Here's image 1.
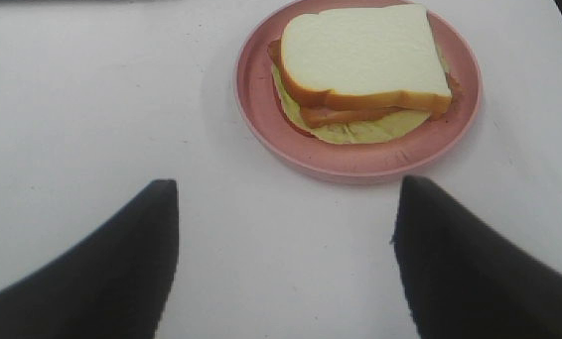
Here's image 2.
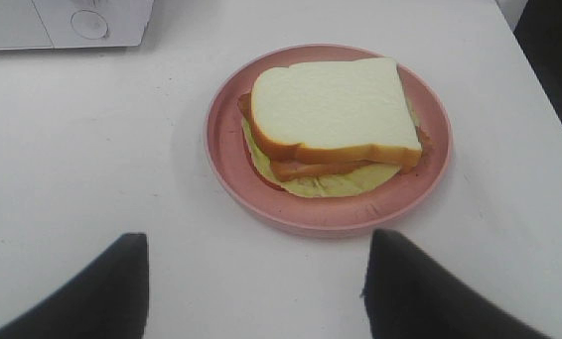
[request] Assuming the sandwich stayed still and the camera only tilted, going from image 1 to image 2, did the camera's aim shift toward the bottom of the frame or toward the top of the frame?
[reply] toward the top of the frame
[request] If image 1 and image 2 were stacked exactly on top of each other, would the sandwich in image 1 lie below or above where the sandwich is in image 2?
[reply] above
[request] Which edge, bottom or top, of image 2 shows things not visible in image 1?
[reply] top
